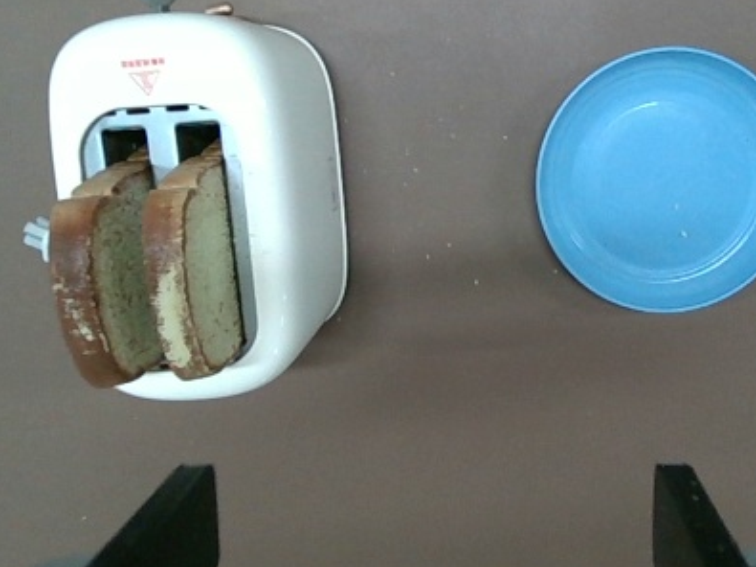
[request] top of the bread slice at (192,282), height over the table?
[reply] Approx. 23.3 centimetres
